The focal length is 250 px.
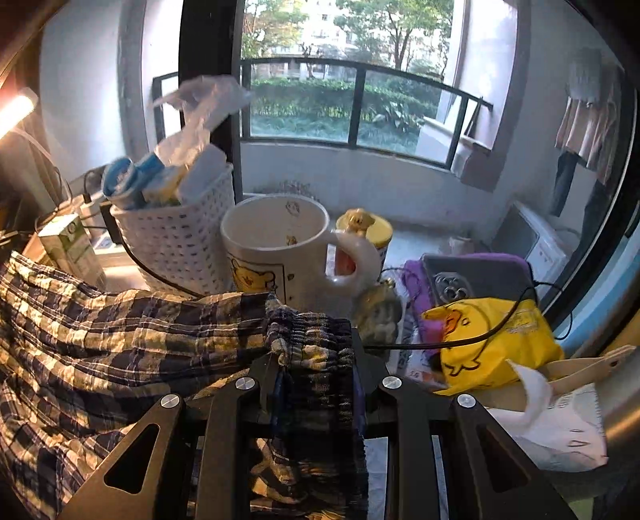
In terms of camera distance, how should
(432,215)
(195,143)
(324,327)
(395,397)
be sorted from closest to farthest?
(395,397) < (324,327) < (195,143) < (432,215)

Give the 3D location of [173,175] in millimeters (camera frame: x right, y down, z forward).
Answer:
(-111, -76, 156)

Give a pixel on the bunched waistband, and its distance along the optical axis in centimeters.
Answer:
[316, 340], 10.1 centimeters

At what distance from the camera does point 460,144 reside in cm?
137.8

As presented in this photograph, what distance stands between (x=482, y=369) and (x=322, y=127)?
1.765 meters

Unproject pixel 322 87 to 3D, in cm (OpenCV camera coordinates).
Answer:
(3.8, -125.6, 130.7)

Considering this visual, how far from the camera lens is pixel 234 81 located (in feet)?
0.623

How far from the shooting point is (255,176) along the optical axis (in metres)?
1.682

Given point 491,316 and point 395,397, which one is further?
point 491,316

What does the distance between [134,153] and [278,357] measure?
6.995ft

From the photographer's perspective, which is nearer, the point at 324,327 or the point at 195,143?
the point at 324,327

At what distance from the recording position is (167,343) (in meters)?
0.115

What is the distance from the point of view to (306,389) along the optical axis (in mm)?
91

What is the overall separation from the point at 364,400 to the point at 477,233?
207.0 cm

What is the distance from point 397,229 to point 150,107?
6.974ft

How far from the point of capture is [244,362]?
0.112 meters

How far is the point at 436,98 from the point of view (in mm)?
1306

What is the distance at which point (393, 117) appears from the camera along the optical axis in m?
1.449
